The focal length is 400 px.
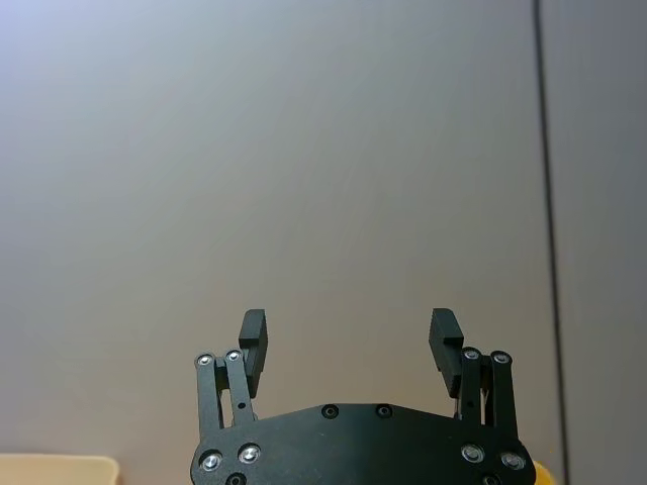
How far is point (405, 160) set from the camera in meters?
0.332

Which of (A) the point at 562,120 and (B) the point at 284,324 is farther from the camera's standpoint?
(B) the point at 284,324

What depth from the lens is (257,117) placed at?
0.364 meters

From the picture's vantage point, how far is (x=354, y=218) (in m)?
0.352

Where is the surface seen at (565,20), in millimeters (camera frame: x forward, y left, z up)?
(286, -175, 162)

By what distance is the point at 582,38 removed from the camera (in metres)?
0.285

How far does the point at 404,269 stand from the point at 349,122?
135mm

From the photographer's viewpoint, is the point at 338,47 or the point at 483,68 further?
the point at 338,47

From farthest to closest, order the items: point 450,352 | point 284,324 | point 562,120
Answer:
1. point 284,324
2. point 562,120
3. point 450,352

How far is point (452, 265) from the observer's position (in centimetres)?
33.3

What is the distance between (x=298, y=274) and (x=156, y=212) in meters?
0.165

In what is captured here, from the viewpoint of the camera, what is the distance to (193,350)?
0.419 metres

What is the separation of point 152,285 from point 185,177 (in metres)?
0.123

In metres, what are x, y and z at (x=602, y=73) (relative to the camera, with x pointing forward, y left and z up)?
(0.284, -0.200, 0.122)

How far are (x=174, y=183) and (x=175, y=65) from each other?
0.113 meters

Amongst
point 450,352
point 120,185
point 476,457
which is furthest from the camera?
point 120,185

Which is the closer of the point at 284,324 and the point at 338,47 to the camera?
the point at 338,47

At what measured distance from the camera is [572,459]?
0.326 metres

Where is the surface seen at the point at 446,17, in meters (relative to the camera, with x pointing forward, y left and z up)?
(0.309, -0.095, 0.177)

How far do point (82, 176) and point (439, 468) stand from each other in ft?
1.502

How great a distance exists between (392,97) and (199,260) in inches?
9.48

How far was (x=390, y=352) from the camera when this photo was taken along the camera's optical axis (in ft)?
1.177

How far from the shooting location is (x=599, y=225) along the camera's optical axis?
11.70 inches
